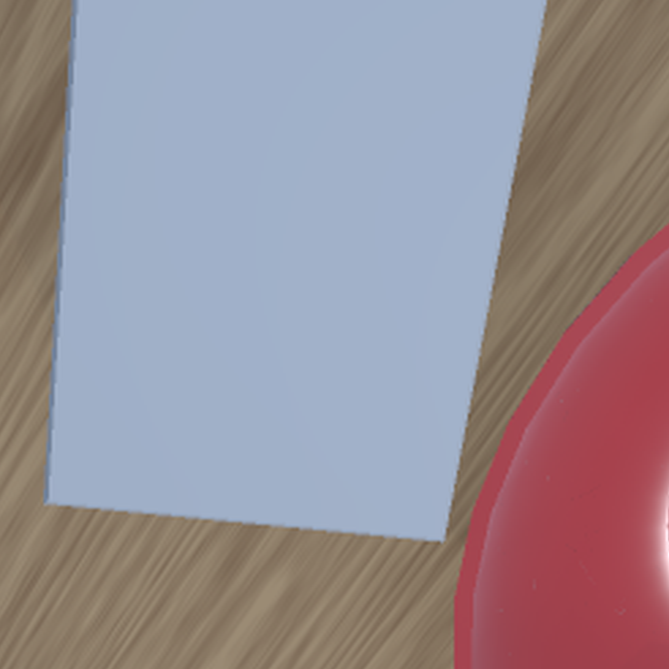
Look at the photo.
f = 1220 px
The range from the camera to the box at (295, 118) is 0.173 m.
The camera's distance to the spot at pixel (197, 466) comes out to 0.184 m.
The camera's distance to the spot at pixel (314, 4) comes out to 0.170 m.
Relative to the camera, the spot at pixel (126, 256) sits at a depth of 0.175 m.
